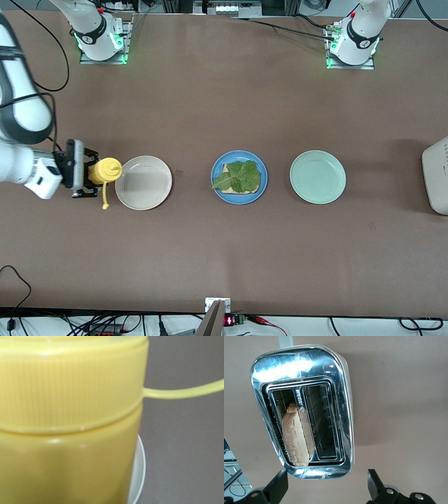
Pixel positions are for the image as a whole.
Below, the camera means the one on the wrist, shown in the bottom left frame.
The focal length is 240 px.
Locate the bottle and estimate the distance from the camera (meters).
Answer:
(49, 431), 0.065 meters

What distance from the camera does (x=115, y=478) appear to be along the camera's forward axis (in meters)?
0.09

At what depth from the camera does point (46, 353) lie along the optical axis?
0.185 feet

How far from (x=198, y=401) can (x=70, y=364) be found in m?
0.35

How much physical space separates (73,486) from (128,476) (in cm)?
3.5

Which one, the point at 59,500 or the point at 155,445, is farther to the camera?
the point at 155,445

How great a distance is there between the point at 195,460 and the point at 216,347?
0.635 feet

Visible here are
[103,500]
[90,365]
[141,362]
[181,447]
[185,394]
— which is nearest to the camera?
[90,365]

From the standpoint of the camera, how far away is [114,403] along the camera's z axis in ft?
0.24

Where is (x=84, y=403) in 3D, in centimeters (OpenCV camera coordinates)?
(-0.8, -0.5, 6.6)

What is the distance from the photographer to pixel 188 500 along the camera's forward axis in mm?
333

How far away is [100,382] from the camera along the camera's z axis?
0.07 meters

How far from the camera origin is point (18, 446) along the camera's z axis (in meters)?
0.07

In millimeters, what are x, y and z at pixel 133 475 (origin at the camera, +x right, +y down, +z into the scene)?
(28, 75, 330)

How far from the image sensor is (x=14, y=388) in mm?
59

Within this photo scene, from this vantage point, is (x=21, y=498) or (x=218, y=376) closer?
(x=21, y=498)

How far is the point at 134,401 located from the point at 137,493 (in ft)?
0.81

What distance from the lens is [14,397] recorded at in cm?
6.0
